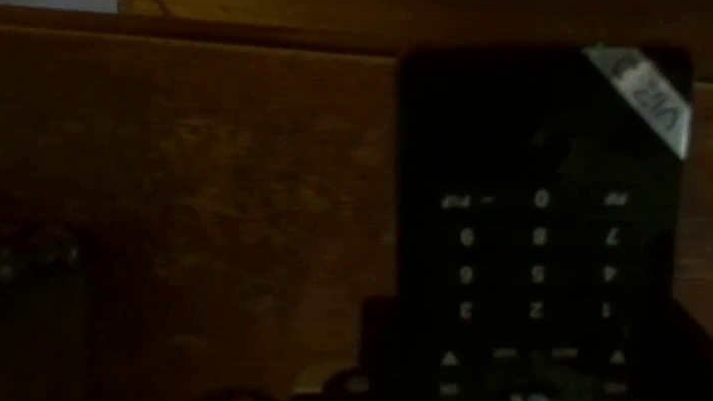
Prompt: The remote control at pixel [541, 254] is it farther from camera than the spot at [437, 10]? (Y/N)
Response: N

